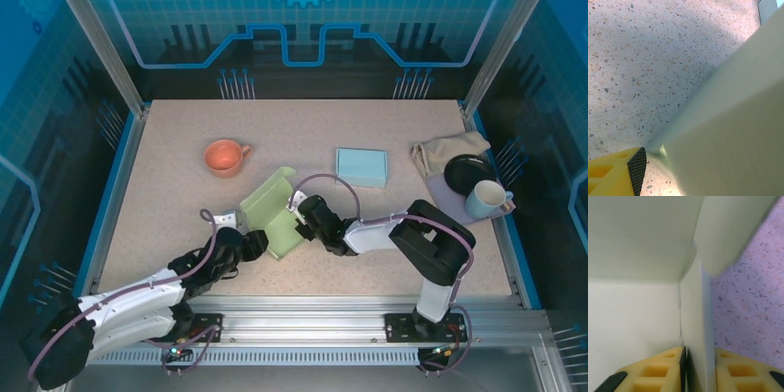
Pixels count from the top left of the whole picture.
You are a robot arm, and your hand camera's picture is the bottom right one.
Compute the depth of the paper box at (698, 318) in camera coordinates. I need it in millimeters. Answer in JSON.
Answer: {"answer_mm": 71}
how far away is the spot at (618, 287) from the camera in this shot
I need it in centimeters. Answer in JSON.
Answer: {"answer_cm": 11}
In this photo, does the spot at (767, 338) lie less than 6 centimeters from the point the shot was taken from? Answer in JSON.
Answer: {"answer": false}
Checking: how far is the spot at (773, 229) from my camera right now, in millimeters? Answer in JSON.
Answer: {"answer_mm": 175}
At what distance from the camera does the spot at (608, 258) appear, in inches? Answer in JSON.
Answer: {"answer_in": 3}
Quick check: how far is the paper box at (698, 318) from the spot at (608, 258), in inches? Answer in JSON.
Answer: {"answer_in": 2}
